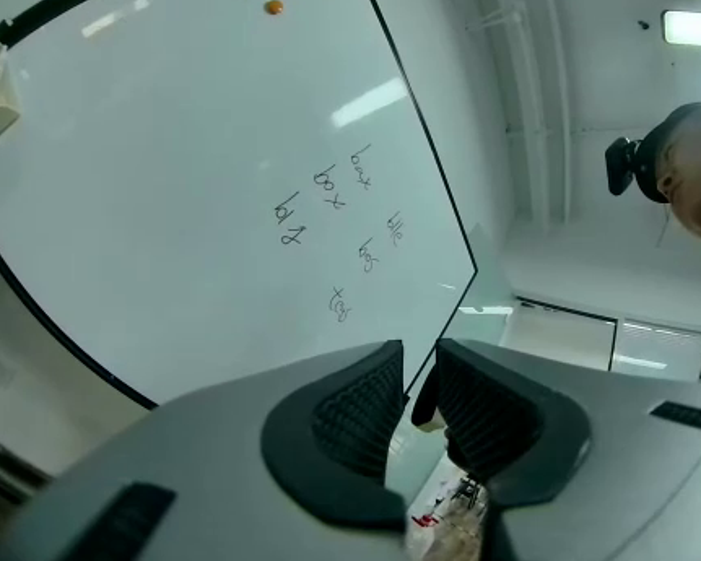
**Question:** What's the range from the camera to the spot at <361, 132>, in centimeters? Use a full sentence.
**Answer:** The distance between the lens and the spot at <361, 132> is 49.1 centimeters.

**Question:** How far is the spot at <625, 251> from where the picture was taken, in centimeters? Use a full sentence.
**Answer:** The camera sees the spot at <625, 251> at a depth of 144.2 centimeters.

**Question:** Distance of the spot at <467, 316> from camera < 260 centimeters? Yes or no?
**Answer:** Yes

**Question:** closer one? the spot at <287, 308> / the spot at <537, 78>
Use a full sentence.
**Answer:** Looking at the spot at <287, 308> and the spot at <537, 78>, the camera sits closer to the spot at <287, 308>.

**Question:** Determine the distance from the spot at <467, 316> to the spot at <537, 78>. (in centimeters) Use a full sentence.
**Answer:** Going straight from the spot at <467, 316> to the spot at <537, 78> covers 183.5 centimeters.

